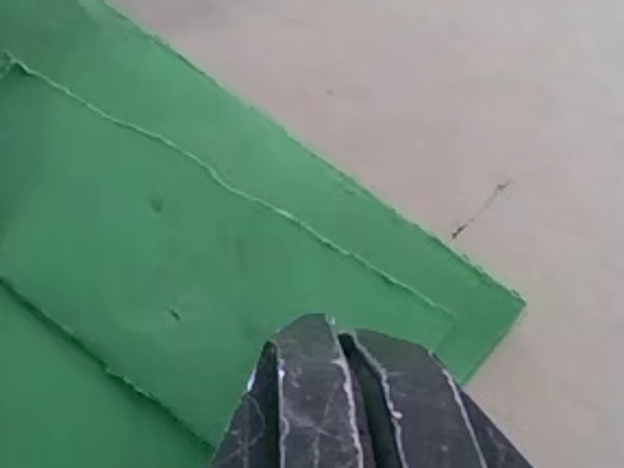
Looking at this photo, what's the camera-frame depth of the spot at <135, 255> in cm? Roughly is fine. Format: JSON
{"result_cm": 11}

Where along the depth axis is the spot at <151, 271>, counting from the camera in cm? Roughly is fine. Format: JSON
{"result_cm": 11}

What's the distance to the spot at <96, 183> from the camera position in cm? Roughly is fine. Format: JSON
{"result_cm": 12}

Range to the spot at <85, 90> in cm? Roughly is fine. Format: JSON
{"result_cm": 12}

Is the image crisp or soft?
Soft, low detail

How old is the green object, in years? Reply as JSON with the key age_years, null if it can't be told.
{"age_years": null}

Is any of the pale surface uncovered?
Yes, on the right

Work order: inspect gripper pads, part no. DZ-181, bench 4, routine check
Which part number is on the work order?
The part number on the work order is DZ-181.

